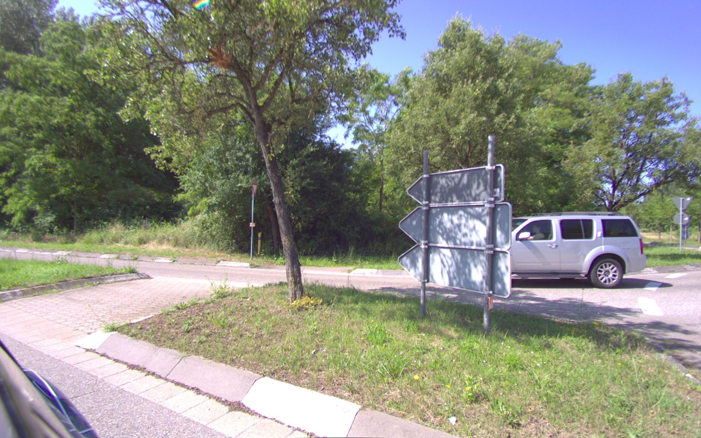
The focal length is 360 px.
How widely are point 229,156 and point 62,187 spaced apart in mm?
13782

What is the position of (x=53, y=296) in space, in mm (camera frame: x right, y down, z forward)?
(-5535, 1457, 6902)

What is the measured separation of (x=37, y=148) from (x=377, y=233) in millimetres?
24664

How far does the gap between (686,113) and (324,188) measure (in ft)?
45.3

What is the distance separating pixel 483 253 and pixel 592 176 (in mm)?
12811

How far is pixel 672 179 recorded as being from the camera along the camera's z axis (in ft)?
45.9

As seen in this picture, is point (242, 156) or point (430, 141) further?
point (242, 156)

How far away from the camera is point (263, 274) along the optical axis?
436 inches

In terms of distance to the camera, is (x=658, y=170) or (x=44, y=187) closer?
(x=658, y=170)

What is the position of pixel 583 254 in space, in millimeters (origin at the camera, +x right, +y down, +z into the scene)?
(5579, 824, 8506)

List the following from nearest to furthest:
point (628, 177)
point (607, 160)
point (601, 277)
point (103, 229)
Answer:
point (601, 277) < point (607, 160) < point (628, 177) < point (103, 229)

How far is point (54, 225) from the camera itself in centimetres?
2454

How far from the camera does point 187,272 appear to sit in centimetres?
1103

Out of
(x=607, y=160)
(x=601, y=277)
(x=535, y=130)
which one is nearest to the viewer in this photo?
(x=601, y=277)

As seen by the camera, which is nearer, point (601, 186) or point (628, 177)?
point (601, 186)

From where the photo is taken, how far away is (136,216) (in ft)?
75.3

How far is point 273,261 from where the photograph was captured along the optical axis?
14.4 metres

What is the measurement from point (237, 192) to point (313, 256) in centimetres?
458

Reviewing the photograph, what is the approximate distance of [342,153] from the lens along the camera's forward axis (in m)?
17.6

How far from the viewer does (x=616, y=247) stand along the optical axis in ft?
28.0

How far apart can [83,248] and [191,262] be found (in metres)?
8.44

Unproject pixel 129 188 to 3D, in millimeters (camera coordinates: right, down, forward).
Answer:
(-13847, -1793, 23380)

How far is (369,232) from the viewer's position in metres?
17.6
